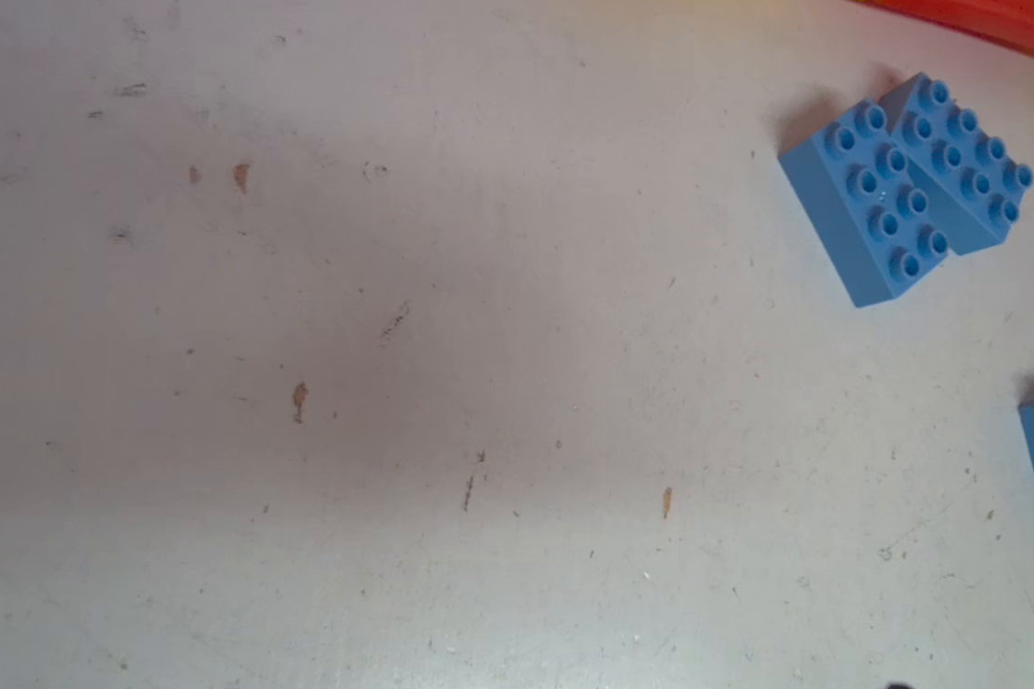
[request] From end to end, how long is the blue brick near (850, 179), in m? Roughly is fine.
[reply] 0.06
